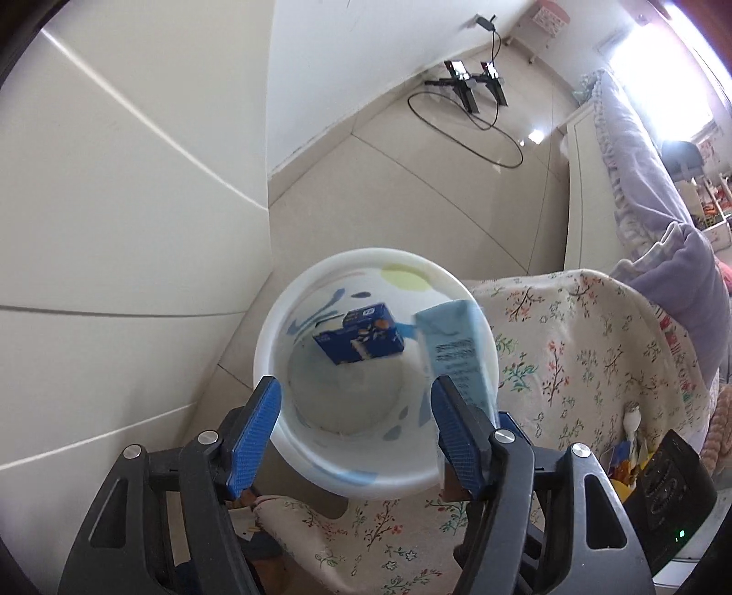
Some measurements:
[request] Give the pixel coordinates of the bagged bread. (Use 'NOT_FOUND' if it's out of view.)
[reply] NOT_FOUND
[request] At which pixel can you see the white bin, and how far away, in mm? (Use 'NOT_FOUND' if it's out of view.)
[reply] <275, 330>, 189 millimetres
